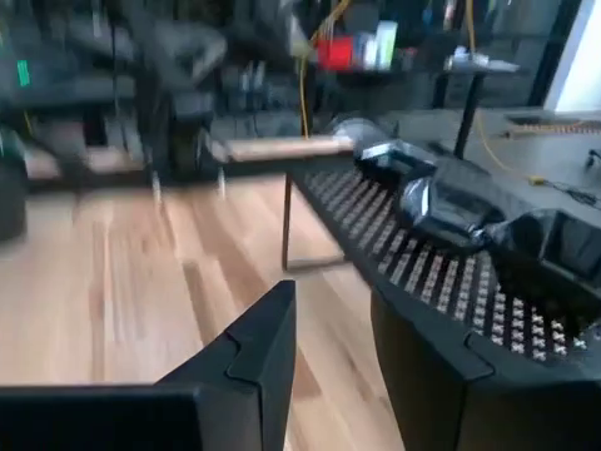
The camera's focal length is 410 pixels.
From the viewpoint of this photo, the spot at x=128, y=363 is 36.7cm away.
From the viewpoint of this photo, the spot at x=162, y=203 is 63.6cm away.
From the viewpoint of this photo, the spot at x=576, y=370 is 21.7cm away.
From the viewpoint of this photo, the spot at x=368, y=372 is 37.7cm away.
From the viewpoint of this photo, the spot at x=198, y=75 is 46.2cm away.
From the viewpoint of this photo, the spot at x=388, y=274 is 28.2cm away.
